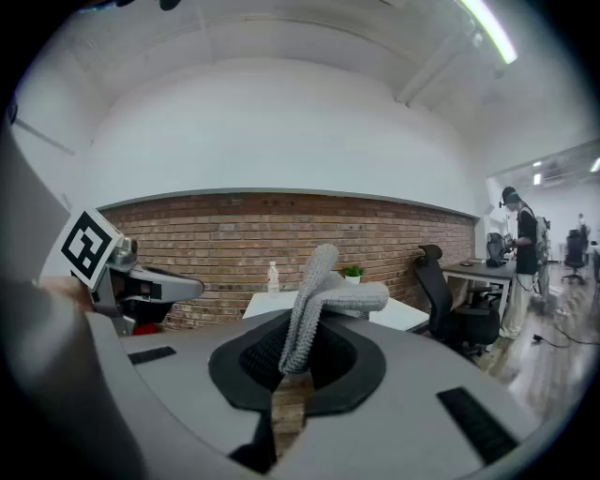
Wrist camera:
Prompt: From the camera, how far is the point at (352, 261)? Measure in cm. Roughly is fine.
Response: 105 centimetres

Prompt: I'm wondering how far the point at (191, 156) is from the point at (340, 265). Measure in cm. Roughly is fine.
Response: 132 centimetres

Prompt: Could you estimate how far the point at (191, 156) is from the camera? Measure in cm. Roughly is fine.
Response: 73 centimetres

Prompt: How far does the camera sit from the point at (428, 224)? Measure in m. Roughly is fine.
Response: 1.22 metres

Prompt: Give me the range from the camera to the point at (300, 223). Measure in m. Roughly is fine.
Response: 1.00 metres

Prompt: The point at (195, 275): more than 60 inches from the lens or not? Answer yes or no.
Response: no

